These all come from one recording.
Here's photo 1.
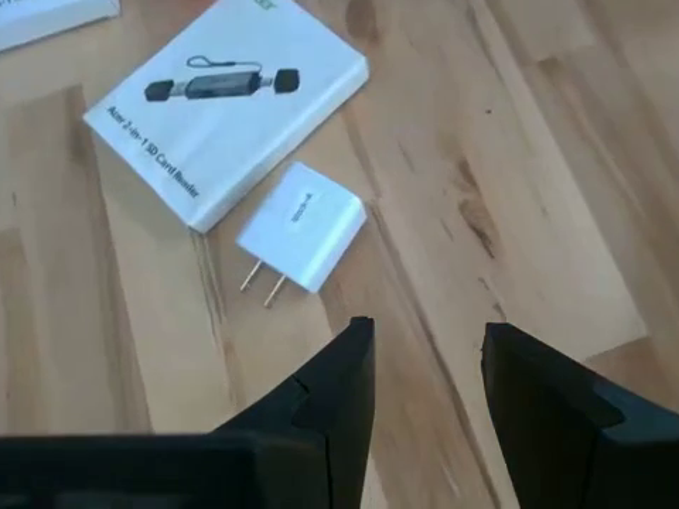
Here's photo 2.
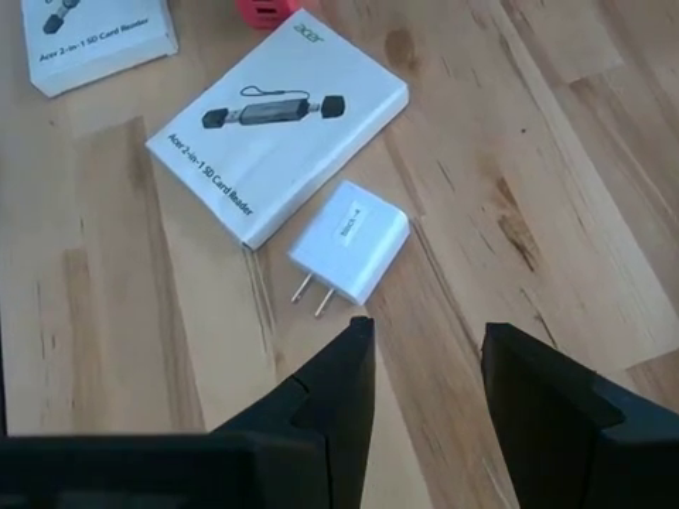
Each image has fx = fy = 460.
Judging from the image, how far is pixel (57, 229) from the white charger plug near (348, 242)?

The distance is about 0.171m.

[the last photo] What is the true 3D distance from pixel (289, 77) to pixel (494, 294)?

Estimated: 0.157m.

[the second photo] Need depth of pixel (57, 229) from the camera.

I'd estimate 0.269m.

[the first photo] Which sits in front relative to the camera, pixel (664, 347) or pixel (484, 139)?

Pixel (664, 347).

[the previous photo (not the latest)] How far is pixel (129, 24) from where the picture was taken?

0.269m or so.

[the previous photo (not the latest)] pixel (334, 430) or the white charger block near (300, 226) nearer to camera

pixel (334, 430)

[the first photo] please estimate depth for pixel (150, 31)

0.266m.

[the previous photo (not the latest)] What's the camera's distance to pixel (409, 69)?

About 0.236m.

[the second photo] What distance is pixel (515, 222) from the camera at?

Maybe 0.218m.

